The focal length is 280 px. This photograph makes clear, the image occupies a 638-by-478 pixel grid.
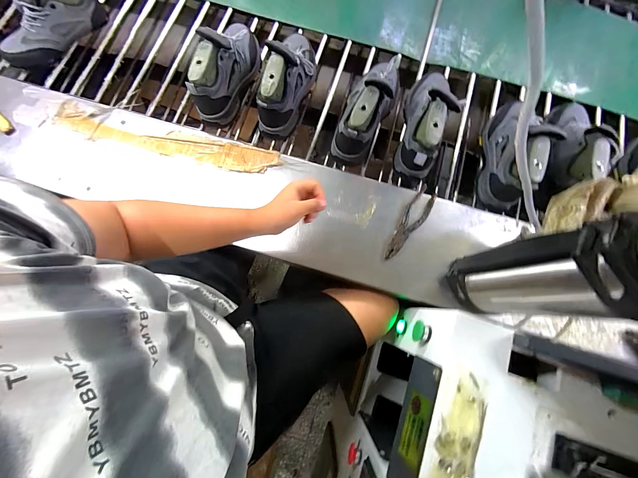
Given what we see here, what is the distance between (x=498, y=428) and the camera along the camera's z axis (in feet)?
1.388

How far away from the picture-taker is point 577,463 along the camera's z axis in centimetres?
38.9

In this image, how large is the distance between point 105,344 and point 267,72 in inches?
22.91

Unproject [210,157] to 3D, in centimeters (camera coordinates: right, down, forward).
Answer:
(-25.5, -19.2, 65.0)

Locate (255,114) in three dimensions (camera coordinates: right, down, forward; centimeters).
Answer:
(-33.7, -65.7, 146.3)

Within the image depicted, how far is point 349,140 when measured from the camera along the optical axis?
63.1 cm

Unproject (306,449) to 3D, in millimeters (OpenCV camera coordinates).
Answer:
(-53, 918, 1206)

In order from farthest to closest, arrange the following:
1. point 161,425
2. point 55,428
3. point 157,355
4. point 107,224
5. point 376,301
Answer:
1. point 376,301
2. point 107,224
3. point 157,355
4. point 161,425
5. point 55,428

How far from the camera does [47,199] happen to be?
299mm

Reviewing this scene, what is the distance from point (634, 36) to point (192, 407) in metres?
1.593

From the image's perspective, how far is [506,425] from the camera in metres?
0.419

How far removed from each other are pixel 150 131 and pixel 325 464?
138.7 cm

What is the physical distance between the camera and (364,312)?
60.8cm

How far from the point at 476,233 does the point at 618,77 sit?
0.941 m

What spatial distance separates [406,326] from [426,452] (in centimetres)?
26.2

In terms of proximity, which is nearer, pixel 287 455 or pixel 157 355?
pixel 157 355

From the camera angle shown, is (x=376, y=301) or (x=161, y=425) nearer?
(x=161, y=425)

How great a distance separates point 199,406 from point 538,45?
0.415 m

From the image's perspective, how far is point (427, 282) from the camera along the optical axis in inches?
23.84

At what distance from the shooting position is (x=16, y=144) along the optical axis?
0.671 metres

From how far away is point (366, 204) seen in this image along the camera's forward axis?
2.086 ft

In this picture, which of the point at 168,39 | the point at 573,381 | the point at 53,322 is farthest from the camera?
the point at 168,39

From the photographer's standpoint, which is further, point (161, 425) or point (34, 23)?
point (34, 23)
